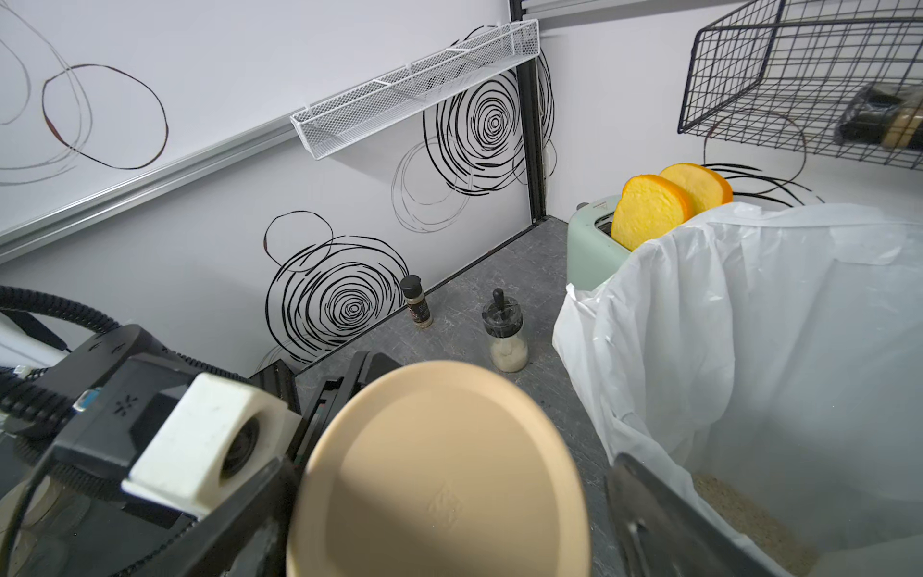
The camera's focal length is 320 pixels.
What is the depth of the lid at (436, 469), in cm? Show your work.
Physical size: about 7.4 cm
Opposite edges: (306, 469), (576, 469)
Apparent size = 576 - 306 = 270 px
Distance = focal length * physical size / apparent size = 320 * 7.4 / 270 = 8.8 cm
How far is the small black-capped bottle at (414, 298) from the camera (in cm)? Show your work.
Physical size: about 11.0 cm
Opposite edges: (408, 275), (423, 328)
Apparent size = sqrt((423 - 408)^2 + (328 - 275)^2) = 55 px
Distance = focal length * physical size / apparent size = 320 * 11.0 / 55 = 64.0 cm
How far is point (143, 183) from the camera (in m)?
0.458
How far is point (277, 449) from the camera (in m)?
0.120
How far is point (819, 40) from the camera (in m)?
0.337
